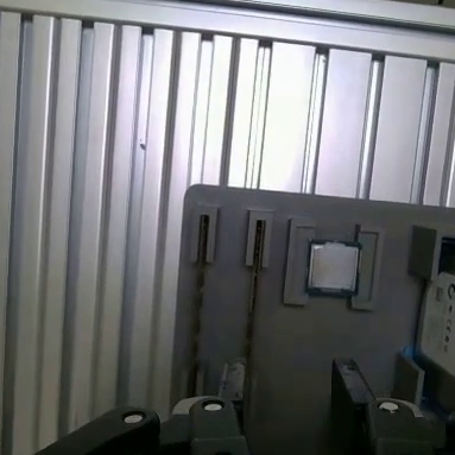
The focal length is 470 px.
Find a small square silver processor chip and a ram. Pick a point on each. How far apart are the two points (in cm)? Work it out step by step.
Small square silver processor chip: at (333, 270), depth ~ 31.7 cm
Ram: at (252, 310), depth ~ 32.4 cm
Offset across the image ~ 6.1 cm
Depth offset = 32.4 - 31.7 = 0.7 cm
Straight-line distance = sqrt(offset across the image**2 + depth offset**2) = sqrt(6.1**2 + 0.7**2) = 6.1 cm
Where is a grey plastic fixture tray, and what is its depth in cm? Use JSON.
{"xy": [298, 333], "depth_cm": 33.0}
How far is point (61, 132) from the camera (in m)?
0.318
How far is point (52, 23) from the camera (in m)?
0.310
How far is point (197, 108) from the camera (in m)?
0.321
